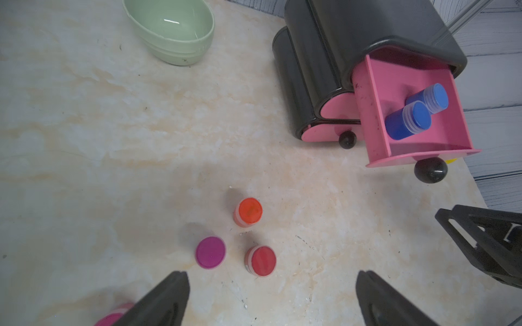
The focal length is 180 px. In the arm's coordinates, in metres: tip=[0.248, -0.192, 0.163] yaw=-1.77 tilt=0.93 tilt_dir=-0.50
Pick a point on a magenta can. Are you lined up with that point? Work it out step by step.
Magenta can: pixel (210, 252)
Spot straight below the gripper: (222, 263)
Error right in the picture ≈ -0.018 m
Error up in the picture ≈ 0.012 m
Picture right, in the arm's axes = (cos(yaw), sin(yaw)) = (cos(-1.77), sin(-1.77)) = (-0.198, -0.980)
Picture up, in the arm's axes = (-sin(yaw), cos(yaw)) = (0.980, -0.198)
Move = error right * picture right + error up * picture up = -0.018 * (-0.198, -0.980) + 0.012 * (0.980, -0.198) = (0.015, 0.015) m
Goal = tip + move = (0.248, -0.192) + (0.015, 0.015) = (0.263, -0.177) m
Distance to move = sqrt(0.015^2 + 0.015^2) = 0.021 m
Lined up (within 0.02 m)? 0.021 >= 0.02, so no
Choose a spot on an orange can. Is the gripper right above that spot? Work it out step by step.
Orange can: pixel (248, 211)
Spot straight below the gripper: (222, 263)
Error right in the picture ≈ 0.022 m
Error up in the picture ≈ 0.054 m
Picture right, in the arm's axes = (cos(yaw), sin(yaw)) = (cos(-1.77), sin(-1.77)) = (-0.198, -0.980)
Picture up, in the arm's axes = (-sin(yaw), cos(yaw)) = (0.980, -0.198)
Move = error right * picture right + error up * picture up = 0.022 * (-0.198, -0.980) + 0.054 * (0.980, -0.198) = (0.049, -0.032) m
Goal = tip + move = (0.248, -0.192) + (0.049, -0.032) = (0.297, -0.224) m
Distance to move = sqrt(0.049^2 + (-0.032)^2) = 0.059 m
Lined up (within 0.02 m)? 0.059 >= 0.02, so no
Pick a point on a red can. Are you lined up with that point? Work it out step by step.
Red can: pixel (261, 260)
Spot straight below the gripper: (222, 263)
Error right in the picture ≈ 0.039 m
Error up in the picture ≈ 0.004 m
Picture right, in the arm's axes = (cos(yaw), sin(yaw)) = (cos(-1.77), sin(-1.77)) = (-0.198, -0.980)
Picture up, in the arm's axes = (-sin(yaw), cos(yaw)) = (0.980, -0.198)
Move = error right * picture right + error up * picture up = 0.039 * (-0.198, -0.980) + 0.004 * (0.980, -0.198) = (-0.004, -0.039) m
Goal = tip + move = (0.248, -0.192) + (-0.004, -0.039) = (0.244, -0.231) m
Distance to move = sqrt((-0.004)^2 + (-0.039)^2) = 0.039 m
Lined up (within 0.02 m)? 0.039 >= 0.02, so no
